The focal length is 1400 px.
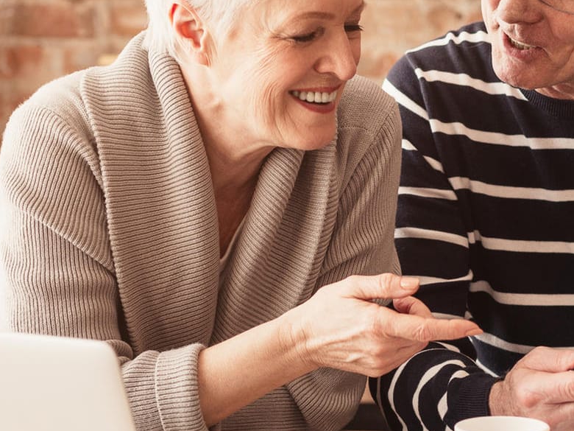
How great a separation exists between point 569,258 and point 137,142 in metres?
0.62

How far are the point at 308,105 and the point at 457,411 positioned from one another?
13.9 inches

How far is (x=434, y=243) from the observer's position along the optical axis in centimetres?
172

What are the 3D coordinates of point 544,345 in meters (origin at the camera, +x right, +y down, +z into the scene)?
(0.34, 0.17, 1.82)

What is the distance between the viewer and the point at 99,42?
3182 millimetres

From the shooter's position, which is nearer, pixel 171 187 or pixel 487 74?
pixel 171 187

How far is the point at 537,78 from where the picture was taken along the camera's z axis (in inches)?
67.7

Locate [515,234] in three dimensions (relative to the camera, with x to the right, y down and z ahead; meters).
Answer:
(0.29, 0.02, 1.79)

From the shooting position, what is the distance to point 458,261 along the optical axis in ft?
5.67

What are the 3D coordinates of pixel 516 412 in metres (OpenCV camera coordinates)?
(0.23, 0.20, 1.38)

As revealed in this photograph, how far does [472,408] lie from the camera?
1436 millimetres

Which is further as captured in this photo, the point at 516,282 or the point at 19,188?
the point at 516,282

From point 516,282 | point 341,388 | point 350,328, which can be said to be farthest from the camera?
point 516,282

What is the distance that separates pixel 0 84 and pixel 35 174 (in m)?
1.85

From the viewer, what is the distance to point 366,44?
10.2 feet

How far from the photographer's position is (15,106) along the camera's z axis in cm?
326

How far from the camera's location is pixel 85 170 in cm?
144

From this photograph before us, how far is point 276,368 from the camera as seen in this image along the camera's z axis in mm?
1340

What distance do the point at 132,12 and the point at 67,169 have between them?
5.87ft

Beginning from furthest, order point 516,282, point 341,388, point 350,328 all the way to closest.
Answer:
point 516,282 → point 341,388 → point 350,328

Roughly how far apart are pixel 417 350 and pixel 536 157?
1.82ft

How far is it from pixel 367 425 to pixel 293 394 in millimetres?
275
